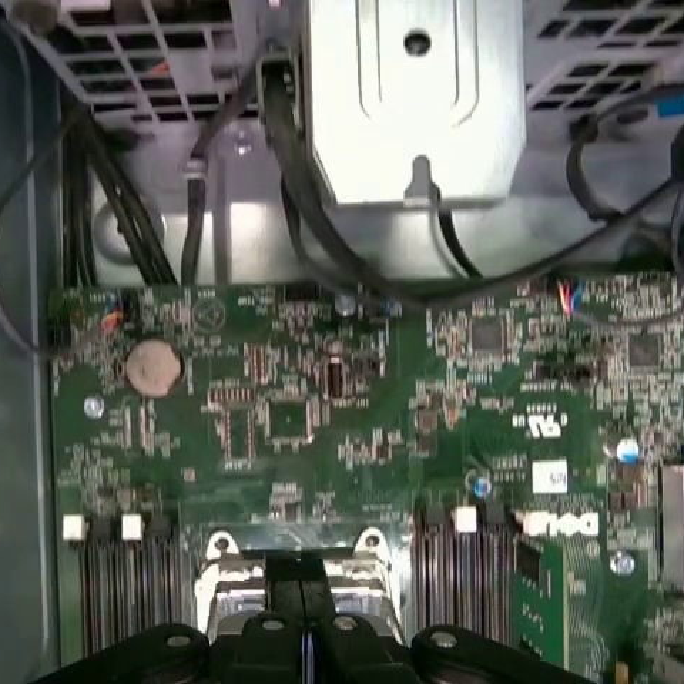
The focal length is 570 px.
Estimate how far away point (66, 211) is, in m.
0.224
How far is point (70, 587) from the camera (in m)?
0.210
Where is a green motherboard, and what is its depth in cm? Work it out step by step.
Position in the image: (289, 416)
Edge pixels: (56, 482), (660, 482)
Apparent size = 660 - 56 = 604 px
Physical size ≈ 22.5 cm
Depth = focal length · physical size / apparent size = 570 · 22.5 / 604 = 21.2 cm
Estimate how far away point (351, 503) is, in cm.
21.0
